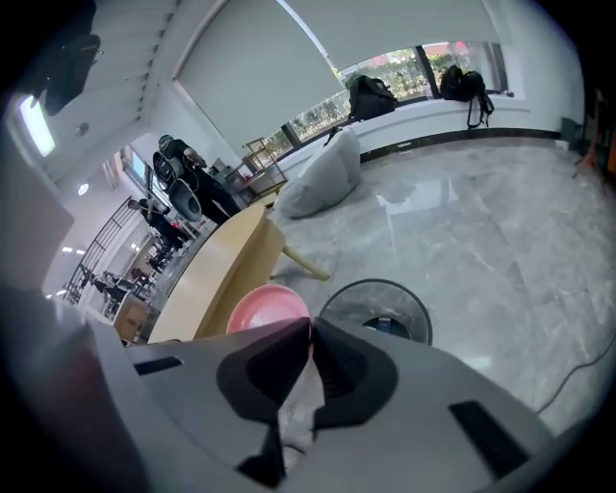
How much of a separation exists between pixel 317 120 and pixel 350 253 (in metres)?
1.42

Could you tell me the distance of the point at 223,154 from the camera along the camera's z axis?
1.68 meters

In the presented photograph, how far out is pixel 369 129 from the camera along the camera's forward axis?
1.01 metres

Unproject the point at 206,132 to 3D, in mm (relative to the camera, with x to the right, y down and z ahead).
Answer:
(-1445, -1563, 1406)

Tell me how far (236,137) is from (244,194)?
81.2 cm

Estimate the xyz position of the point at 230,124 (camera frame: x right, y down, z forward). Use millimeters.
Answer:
(-1034, -1548, 1368)

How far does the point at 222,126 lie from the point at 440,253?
2530 mm

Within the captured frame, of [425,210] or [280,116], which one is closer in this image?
[425,210]

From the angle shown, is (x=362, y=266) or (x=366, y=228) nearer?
(x=362, y=266)

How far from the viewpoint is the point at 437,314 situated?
0.38 meters

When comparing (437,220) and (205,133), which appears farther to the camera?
(205,133)

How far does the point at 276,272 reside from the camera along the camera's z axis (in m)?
0.98

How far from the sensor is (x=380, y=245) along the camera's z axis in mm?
706

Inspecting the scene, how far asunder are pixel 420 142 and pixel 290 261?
1.51 metres

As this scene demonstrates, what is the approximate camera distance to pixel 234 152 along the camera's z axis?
5.615 feet

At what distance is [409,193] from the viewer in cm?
83.9

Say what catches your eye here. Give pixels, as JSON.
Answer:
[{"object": "pink bowl", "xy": [266, 309]}, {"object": "trash bin", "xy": [376, 309]}, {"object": "grey beanbag", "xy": [322, 183]}]

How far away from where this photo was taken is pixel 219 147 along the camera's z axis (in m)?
1.61
